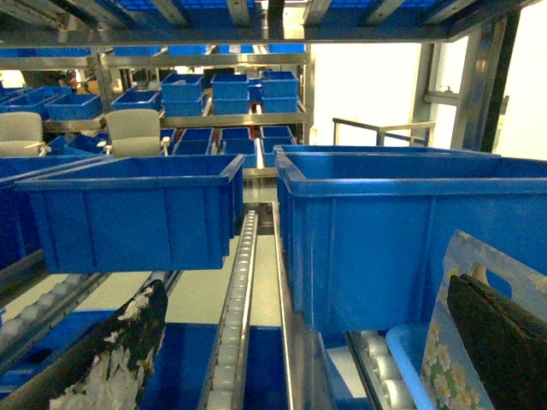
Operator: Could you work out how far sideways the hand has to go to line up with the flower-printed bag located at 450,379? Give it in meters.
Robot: right: 0.129m
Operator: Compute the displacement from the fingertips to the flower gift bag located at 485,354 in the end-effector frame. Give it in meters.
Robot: right: 0.043m, down: 0.006m and back: 0.019m
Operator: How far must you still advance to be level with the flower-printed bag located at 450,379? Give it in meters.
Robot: 0.092m
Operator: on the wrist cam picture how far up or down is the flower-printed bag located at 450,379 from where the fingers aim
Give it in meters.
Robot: down: 0.186m
